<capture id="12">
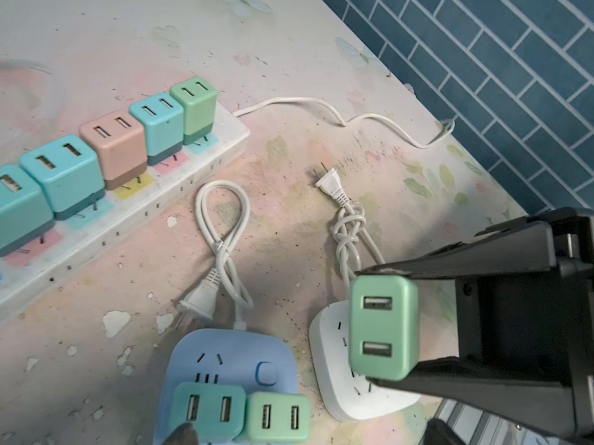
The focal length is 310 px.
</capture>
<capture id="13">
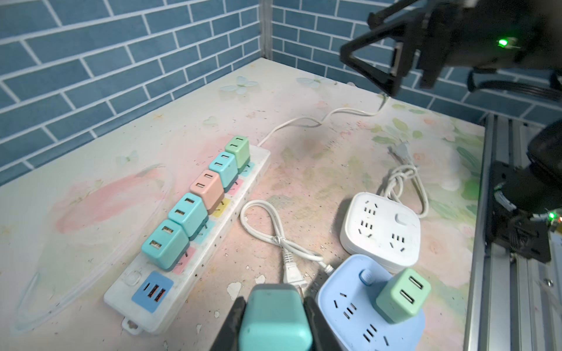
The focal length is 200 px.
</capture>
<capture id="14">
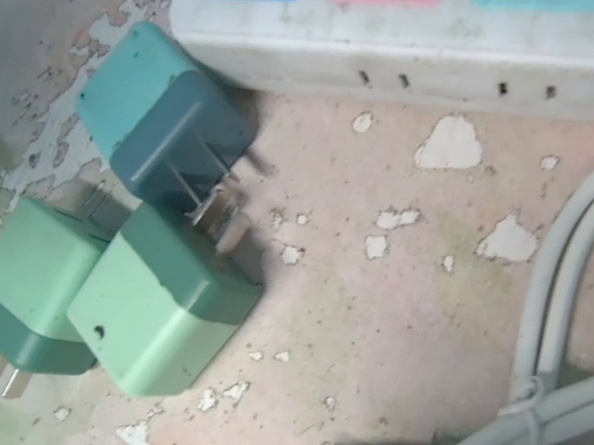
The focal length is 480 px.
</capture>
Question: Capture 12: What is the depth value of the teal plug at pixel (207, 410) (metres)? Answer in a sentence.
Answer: The camera is 0.167 m from the teal plug at pixel (207, 410).

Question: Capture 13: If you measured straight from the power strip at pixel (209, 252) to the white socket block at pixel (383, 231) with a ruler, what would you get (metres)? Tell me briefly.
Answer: Approximately 0.244 m.

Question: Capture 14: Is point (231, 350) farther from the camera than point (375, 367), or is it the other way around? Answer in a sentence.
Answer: Point (231, 350) is the farther one.

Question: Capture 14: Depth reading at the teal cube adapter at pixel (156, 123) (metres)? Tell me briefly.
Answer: 0.175 m.

